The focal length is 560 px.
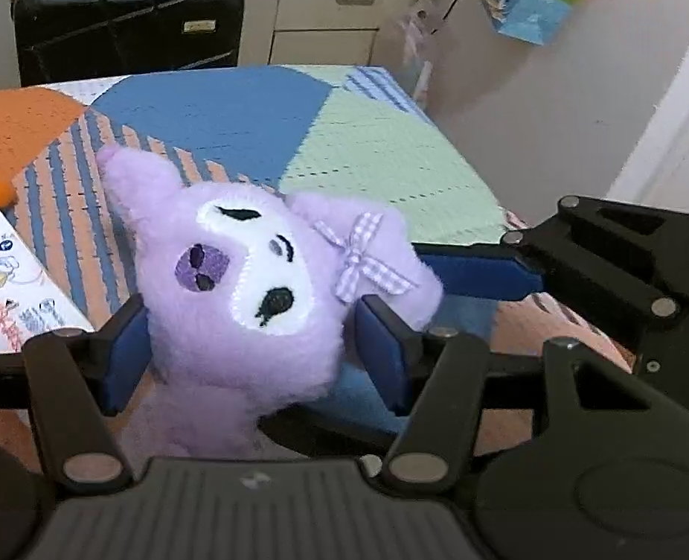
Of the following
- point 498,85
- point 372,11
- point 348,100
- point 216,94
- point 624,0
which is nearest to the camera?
point 216,94

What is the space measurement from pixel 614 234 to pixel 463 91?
98.7 cm

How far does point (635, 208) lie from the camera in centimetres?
17.1

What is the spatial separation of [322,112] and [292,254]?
19.8cm

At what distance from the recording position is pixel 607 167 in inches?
30.66

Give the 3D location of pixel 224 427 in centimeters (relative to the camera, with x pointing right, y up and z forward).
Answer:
(-3.2, -4.2, 14.9)

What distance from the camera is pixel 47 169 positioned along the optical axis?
0.795 ft

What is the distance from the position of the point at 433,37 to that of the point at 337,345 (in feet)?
3.63

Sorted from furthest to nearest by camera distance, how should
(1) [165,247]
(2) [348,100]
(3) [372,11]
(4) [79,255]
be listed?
(3) [372,11]
(2) [348,100]
(4) [79,255]
(1) [165,247]

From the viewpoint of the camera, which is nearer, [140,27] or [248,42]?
[140,27]

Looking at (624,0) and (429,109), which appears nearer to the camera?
(624,0)

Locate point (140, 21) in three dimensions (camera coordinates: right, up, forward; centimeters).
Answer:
(-27.9, 35.6, 67.6)

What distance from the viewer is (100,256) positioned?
22.2 cm

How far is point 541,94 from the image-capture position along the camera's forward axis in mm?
875

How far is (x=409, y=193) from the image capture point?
301 mm

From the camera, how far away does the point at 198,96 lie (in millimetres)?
309

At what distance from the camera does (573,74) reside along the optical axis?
797 millimetres

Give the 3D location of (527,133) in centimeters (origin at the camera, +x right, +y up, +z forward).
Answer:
(33.2, 24.5, 93.0)

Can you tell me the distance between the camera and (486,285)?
0.18 meters

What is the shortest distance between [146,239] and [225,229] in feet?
0.08

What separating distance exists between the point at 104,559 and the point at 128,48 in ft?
2.60

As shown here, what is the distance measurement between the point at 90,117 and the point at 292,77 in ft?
0.46

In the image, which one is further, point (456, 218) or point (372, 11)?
point (372, 11)
